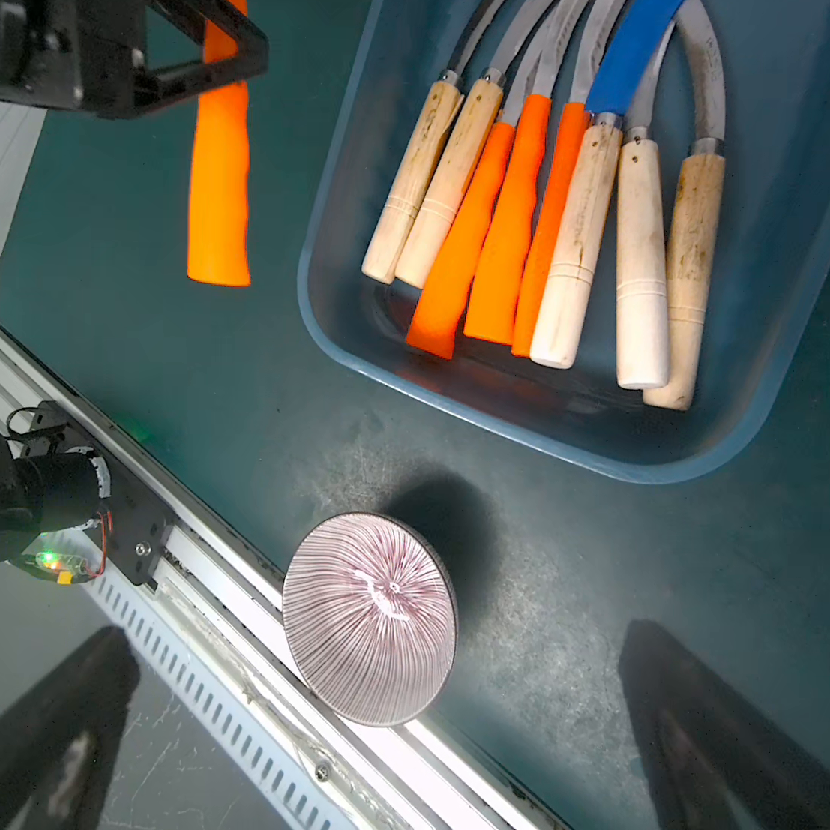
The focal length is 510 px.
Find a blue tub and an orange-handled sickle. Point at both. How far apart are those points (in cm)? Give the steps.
Blue tub: pixel (816, 0), depth ≈ 26.8 cm
Orange-handled sickle: pixel (452, 272), depth ≈ 32.0 cm
Difference across the image ≈ 22.3 cm
Depth difference = 32.0 − 26.8 = 5.2 cm
Straight-line distance = √(difference across the image² + depth difference²) = √(22.3² + 5.2²) = 22.9 cm
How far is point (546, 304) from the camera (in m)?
0.283
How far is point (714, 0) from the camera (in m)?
0.289
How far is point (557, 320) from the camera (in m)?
0.279
